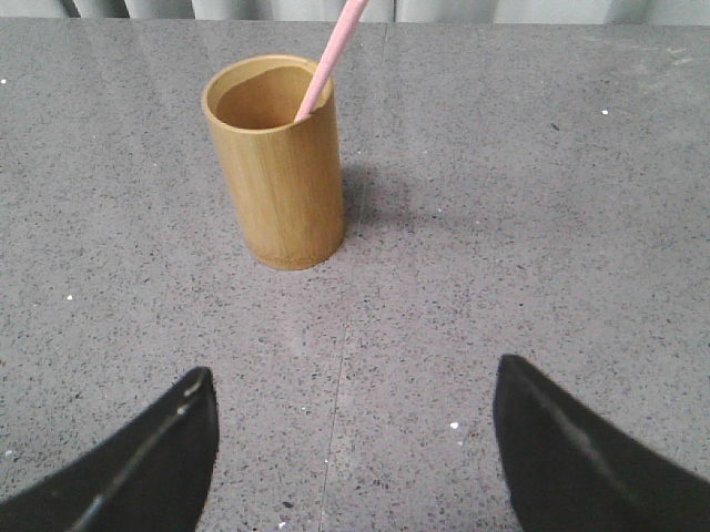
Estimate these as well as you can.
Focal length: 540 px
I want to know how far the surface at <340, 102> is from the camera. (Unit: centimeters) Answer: 54.2 cm
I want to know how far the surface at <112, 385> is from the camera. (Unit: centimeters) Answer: 35.3 cm
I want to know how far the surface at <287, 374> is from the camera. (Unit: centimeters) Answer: 35.2 cm
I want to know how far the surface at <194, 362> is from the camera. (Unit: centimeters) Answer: 36.1 cm
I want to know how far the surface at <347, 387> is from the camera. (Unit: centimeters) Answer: 34.5 cm
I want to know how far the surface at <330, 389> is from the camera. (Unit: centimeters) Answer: 34.4 cm
